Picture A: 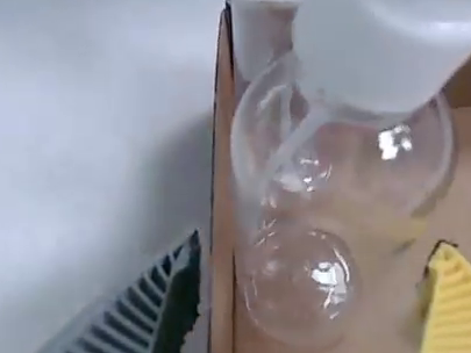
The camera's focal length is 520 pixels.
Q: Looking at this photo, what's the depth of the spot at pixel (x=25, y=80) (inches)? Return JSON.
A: {"result_in": 9.2}
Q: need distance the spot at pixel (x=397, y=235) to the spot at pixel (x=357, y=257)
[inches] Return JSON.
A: {"result_in": 0.7}
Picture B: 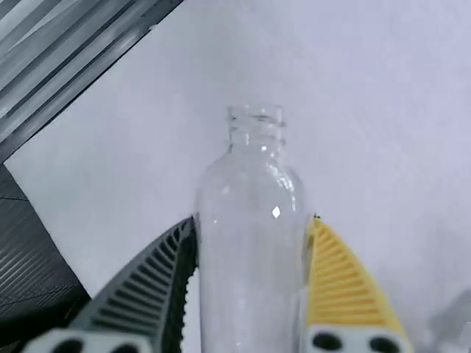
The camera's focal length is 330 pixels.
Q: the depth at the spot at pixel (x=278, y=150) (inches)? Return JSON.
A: {"result_in": 11.9}
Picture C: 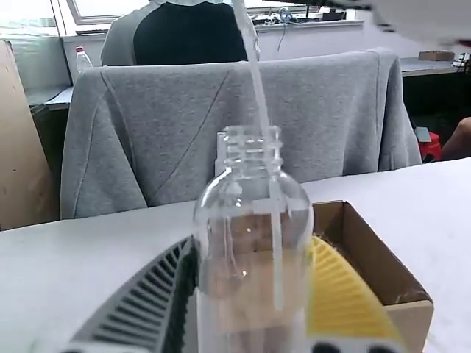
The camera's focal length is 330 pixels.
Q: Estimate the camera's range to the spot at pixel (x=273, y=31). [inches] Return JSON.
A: {"result_in": 77.8}
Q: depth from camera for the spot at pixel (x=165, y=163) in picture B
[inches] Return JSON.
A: {"result_in": 12.5}
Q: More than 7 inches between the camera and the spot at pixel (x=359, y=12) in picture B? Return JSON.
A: {"result": true}
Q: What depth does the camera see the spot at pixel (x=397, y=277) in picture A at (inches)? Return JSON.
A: {"result_in": 7.2}
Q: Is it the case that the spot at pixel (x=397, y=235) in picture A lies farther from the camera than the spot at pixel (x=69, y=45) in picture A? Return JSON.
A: {"result": false}
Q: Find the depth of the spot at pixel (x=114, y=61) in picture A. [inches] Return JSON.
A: {"result_in": 9.5}
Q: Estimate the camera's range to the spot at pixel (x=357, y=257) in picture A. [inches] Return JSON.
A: {"result_in": 7.4}
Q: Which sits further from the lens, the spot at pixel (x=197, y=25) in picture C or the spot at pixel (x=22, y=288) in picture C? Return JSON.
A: {"result": "spot at pixel (x=197, y=25) in picture C"}
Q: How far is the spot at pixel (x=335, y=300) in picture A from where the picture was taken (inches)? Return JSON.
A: {"result_in": 7.0}
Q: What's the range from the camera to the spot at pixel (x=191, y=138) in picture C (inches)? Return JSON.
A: {"result_in": 18.4}
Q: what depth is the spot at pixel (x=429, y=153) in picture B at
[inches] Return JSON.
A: {"result_in": 11.0}
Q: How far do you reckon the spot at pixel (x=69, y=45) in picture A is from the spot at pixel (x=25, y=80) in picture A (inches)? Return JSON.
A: {"result_in": 1.1}
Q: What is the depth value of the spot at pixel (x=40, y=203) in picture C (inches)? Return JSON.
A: {"result_in": 44.2}
